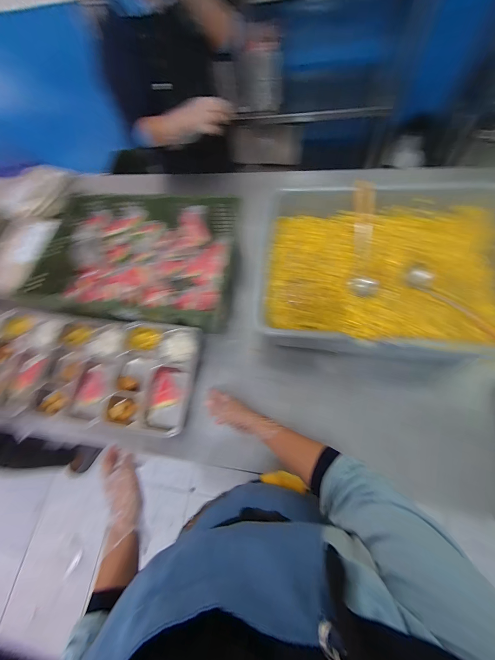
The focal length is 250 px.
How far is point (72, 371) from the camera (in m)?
0.682
